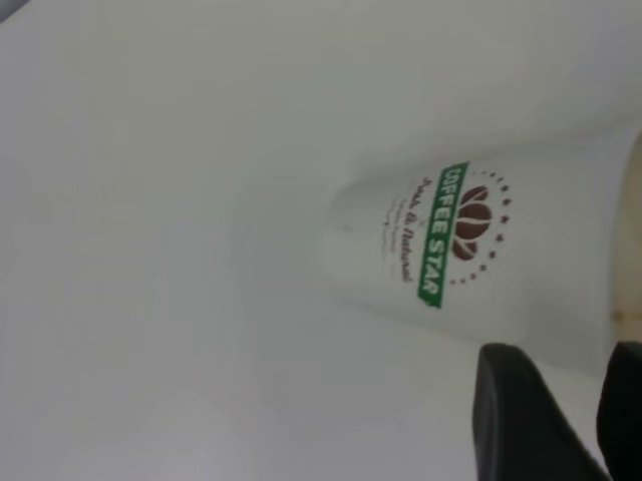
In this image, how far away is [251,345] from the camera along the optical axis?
0.369 meters

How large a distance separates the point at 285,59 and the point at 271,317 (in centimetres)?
14.7

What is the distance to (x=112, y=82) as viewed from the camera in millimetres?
411

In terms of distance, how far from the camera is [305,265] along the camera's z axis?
1.136ft

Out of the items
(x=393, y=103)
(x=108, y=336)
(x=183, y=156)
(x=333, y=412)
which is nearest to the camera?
(x=393, y=103)

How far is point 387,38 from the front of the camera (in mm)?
311

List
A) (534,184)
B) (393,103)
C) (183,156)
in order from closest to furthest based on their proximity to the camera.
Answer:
1. (534,184)
2. (393,103)
3. (183,156)

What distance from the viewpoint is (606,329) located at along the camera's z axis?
0.614 ft

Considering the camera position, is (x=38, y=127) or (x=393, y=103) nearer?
(x=393, y=103)

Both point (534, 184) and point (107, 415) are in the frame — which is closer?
point (534, 184)

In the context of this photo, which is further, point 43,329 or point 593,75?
point 43,329

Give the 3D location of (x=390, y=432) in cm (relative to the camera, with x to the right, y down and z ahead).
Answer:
(3.3, 9.7, 32.5)

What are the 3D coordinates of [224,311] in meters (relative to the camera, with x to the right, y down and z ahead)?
(-0.064, 0.039, 0.378)

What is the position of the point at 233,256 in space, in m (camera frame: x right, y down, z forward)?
(-0.057, 0.005, 0.372)

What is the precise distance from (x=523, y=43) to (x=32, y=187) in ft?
1.184

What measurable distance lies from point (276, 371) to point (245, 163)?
124 mm

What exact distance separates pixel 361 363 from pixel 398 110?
13.5 cm

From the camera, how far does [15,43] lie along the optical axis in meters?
0.460

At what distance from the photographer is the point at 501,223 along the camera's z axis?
20.9cm

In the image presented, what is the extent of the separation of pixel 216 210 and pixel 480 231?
0.204m

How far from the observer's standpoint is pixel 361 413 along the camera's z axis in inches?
13.10

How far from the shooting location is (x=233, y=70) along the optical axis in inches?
14.20

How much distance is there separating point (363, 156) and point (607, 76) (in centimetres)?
11.9
